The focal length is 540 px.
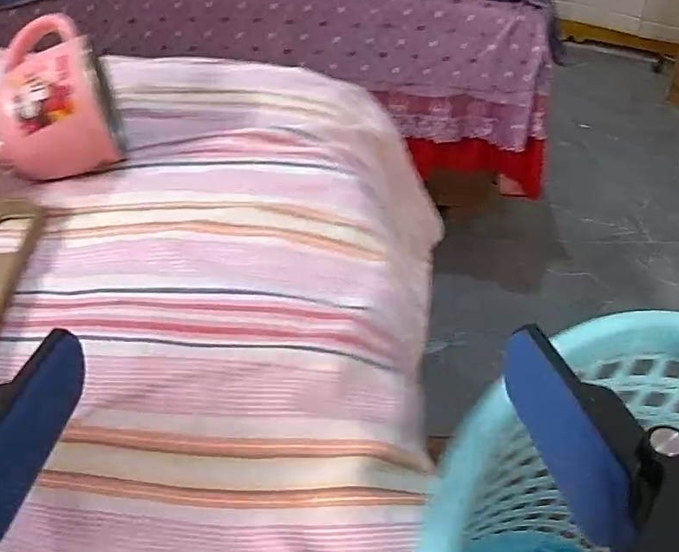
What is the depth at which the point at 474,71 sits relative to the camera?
80.2 centimetres

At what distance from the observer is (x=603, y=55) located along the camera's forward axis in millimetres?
2033

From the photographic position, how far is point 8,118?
239mm

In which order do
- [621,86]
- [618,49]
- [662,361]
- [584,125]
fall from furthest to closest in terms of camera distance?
[618,49]
[621,86]
[584,125]
[662,361]

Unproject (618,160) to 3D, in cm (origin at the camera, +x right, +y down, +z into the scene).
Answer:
(80.8, -29.5, 136.1)

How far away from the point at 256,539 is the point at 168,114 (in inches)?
10.61

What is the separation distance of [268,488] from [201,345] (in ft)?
0.213

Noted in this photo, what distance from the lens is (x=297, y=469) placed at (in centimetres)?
18.0

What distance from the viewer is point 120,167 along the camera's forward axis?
0.290 m

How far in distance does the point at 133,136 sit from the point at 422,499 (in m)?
0.266

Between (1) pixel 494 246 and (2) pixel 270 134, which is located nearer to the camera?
(2) pixel 270 134

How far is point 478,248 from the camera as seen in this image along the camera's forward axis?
40.92 inches

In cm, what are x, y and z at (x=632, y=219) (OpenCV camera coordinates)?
(71.7, -10.7, 116.2)

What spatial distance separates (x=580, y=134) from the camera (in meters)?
1.453

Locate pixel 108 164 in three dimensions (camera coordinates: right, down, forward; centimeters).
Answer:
(-13.2, -6.1, 28.1)

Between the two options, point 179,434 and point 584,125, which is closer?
point 179,434

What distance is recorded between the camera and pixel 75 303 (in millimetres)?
217

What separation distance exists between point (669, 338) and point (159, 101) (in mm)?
346

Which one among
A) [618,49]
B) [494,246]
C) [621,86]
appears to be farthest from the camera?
[618,49]

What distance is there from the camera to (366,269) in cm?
26.4

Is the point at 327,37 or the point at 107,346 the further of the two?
the point at 327,37

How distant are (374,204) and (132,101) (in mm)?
181

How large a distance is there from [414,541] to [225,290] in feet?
0.424
